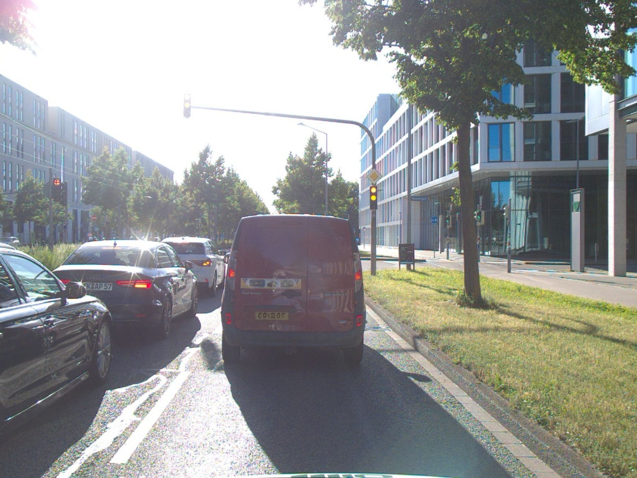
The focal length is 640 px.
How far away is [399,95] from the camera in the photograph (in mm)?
15437

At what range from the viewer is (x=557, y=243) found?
53.3 metres

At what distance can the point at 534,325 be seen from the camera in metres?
10.7

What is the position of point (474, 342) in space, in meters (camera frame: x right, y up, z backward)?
(2.08, -1.31, -8.60)

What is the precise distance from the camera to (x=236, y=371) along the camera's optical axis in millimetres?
7405

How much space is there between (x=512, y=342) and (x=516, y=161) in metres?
42.9

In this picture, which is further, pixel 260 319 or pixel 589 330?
pixel 589 330

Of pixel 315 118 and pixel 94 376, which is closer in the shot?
pixel 94 376

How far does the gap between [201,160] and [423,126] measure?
24426 mm

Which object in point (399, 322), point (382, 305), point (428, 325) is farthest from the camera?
point (382, 305)

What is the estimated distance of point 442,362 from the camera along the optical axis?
7.96 metres

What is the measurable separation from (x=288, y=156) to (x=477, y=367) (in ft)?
207

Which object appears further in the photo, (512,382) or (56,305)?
(512,382)

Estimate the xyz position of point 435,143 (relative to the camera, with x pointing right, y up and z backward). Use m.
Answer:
(11.91, 9.29, -65.53)

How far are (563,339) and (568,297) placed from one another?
9.19 metres

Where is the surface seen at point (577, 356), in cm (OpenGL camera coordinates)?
(320, -138, -802)

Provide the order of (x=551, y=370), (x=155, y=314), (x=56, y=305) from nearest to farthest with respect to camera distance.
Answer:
(x=56, y=305)
(x=551, y=370)
(x=155, y=314)

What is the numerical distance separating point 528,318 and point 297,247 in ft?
19.1

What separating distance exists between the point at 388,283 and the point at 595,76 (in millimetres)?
8534

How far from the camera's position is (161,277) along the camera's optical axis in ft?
30.5

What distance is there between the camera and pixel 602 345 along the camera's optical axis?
8.56 meters

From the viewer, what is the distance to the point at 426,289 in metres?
17.6

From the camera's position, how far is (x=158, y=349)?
866 cm
